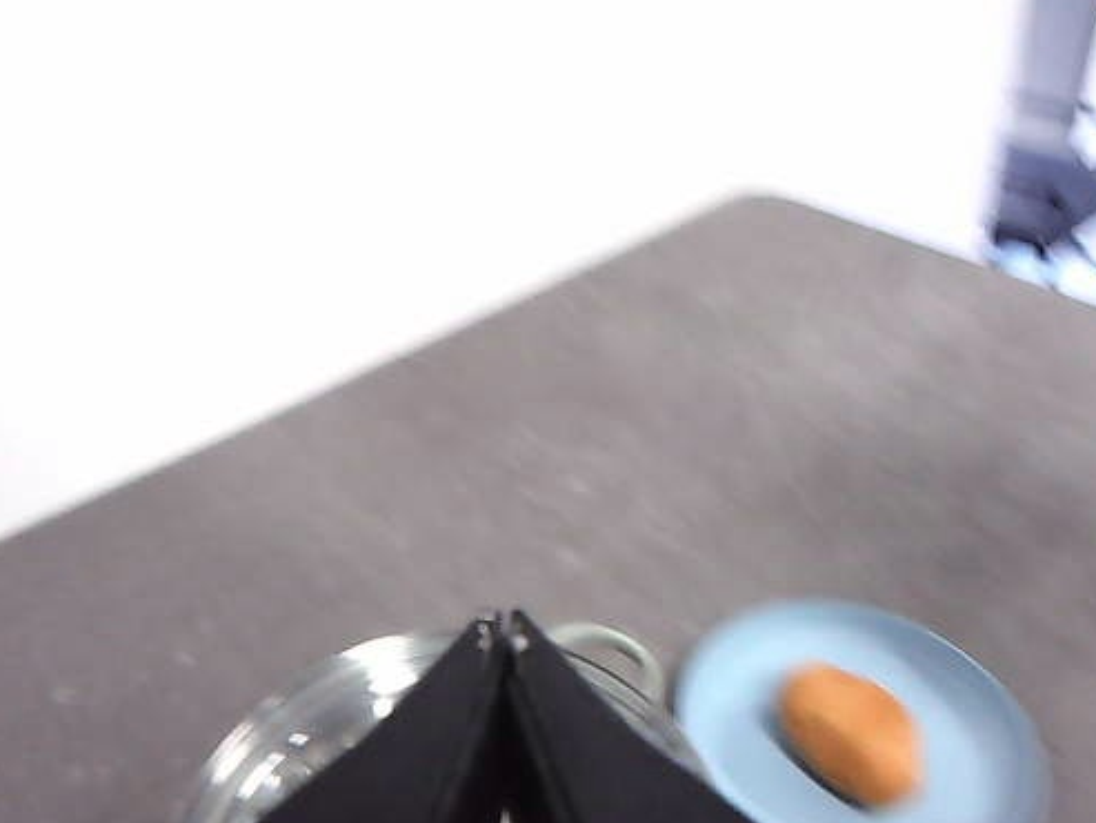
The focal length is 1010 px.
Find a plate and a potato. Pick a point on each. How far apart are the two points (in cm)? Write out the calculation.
Plate: at (952, 683), depth ~ 61.8 cm
Potato: at (852, 735), depth ~ 55.5 cm
Gap across the image ~ 8.3 cm
Depth gap = 61.8 - 55.5 = 6.3 cm
Total distance = sqrt(gap across the image**2 + depth gap**2) = sqrt(8.3**2 + 6.3**2) = 10.4 cm
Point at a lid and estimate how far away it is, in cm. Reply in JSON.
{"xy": [319, 739], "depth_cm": 48.3}
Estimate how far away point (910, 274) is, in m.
1.018
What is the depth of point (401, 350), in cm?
98.8
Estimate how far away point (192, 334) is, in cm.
85.4
